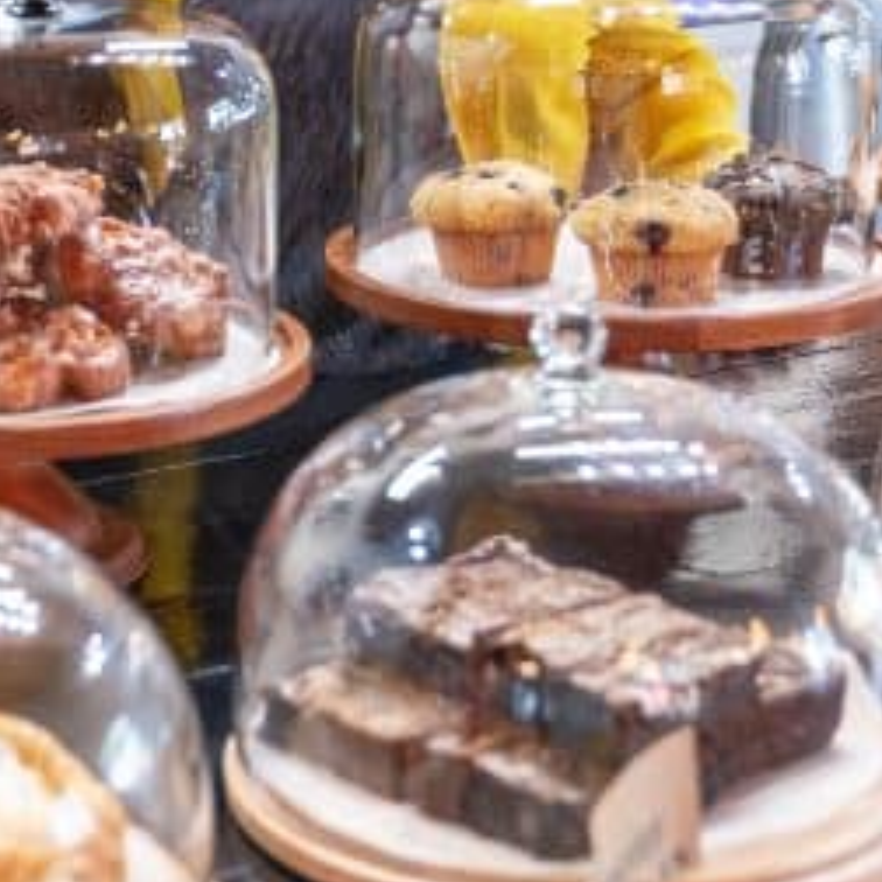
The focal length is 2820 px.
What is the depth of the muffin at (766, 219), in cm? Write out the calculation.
Endpoints: (706, 182), (843, 182)
Actual size ≈ 10.4 cm
Size in pixels = 843 − 706 = 137 px
Depth = focal length × actual size ÷ size in pixels = 2820 × 10.4 ÷ 137 = 214.1 cm
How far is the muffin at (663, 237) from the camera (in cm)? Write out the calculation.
Endpoints: (569, 225), (737, 225)
Actual size ≈ 12.4 cm
Size in pixels = 737 − 569 = 168 px
Depth = focal length × actual size ÷ size in pixels = 2820 × 12.4 ÷ 168 = 208.1 cm
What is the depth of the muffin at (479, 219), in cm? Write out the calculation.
Endpoints: (412, 210), (565, 210)
Actual size ≈ 11.5 cm
Size in pixels = 565 − 412 = 153 px
Depth = focal length × actual size ÷ size in pixels = 2820 × 11.5 ÷ 153 = 212.0 cm
